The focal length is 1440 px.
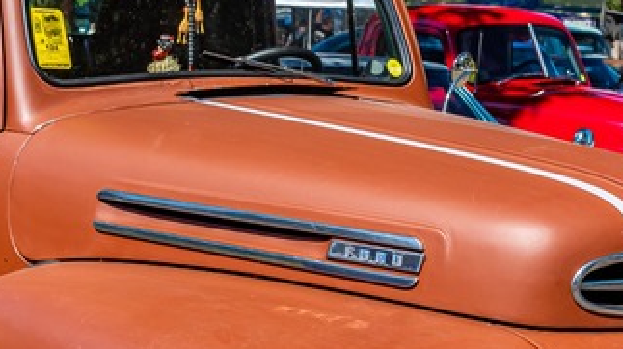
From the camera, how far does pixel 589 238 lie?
304cm

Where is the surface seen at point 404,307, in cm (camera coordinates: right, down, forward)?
(20, 29, 310)

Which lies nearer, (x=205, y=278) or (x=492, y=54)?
(x=205, y=278)

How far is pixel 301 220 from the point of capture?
326cm

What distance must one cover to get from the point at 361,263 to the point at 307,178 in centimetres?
28

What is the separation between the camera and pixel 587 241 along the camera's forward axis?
9.95 ft

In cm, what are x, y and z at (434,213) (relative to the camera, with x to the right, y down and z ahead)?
(26, 8, 312)

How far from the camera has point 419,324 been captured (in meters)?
2.97

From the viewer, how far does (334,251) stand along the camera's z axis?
10.5ft

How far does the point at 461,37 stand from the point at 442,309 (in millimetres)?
10206

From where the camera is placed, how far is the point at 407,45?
193 inches

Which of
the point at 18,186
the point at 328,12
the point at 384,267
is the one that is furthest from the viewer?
the point at 328,12

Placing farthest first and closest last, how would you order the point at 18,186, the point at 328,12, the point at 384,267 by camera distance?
the point at 328,12 → the point at 18,186 → the point at 384,267

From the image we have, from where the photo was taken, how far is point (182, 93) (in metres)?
4.11

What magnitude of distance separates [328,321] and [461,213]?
1.28 feet

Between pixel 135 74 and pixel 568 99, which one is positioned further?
pixel 568 99

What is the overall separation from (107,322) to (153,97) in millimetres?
1152

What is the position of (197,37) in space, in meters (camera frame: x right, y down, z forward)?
(-0.34, -0.41, 4.31)

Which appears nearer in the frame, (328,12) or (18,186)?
(18,186)

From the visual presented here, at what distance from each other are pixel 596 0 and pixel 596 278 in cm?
4015

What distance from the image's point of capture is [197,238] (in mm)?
3404

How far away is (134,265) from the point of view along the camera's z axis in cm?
346

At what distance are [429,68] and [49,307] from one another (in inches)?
252
